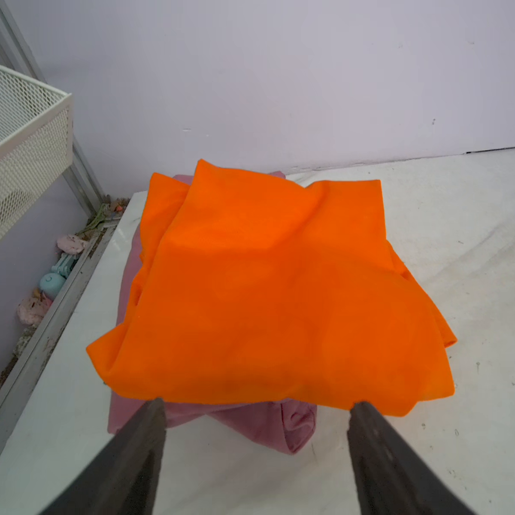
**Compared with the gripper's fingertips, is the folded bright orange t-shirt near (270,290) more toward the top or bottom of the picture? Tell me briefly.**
The folded bright orange t-shirt near (270,290) is nearer the top of the picture than the gripper's fingertips.

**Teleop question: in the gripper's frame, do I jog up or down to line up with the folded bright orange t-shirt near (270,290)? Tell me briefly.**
Shift down.

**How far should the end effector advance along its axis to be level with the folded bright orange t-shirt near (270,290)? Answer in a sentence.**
The approach-axis offset between the TCP and the folded bright orange t-shirt near (270,290) is 106 mm.

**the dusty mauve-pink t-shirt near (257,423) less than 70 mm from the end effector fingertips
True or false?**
False.

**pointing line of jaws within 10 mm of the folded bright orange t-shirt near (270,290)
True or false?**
False.

